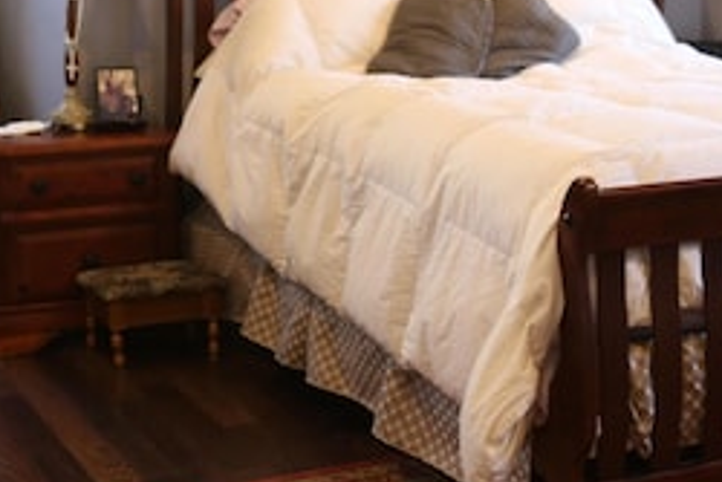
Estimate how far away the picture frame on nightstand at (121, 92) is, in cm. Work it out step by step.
Edges: (118, 65), (118, 127)
Physical size ≈ 18.7 cm
Size in the image = 127 - 65 = 62 px
Focal length ≈ 1560 px
Depth = focal length × physical size / size in the image = 1560 × 18.7 / 62 = 470.5 cm
